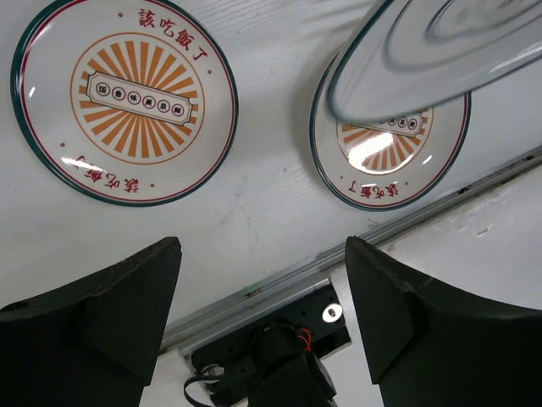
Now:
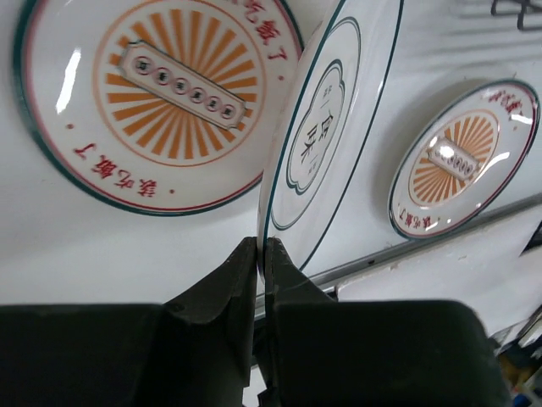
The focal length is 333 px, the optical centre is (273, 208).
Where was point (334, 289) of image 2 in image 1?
[329, 281]
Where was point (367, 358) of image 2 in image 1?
on the gripper
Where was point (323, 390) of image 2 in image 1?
on the gripper
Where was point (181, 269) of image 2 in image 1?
hidden
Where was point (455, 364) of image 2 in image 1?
on the gripper
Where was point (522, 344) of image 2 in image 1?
out of view
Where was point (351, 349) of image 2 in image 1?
on the gripper
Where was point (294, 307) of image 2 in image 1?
on the gripper
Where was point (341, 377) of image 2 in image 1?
on the gripper
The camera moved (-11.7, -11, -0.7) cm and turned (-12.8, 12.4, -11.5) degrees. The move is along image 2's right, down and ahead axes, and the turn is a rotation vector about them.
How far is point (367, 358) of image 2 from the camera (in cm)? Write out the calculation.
In image 1: it moves with the camera, so can't triangulate
Estimated depth: about 3.0 cm
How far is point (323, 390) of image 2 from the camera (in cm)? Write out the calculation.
In image 1: it moves with the camera, so can't triangulate
Estimated depth: about 2.9 cm
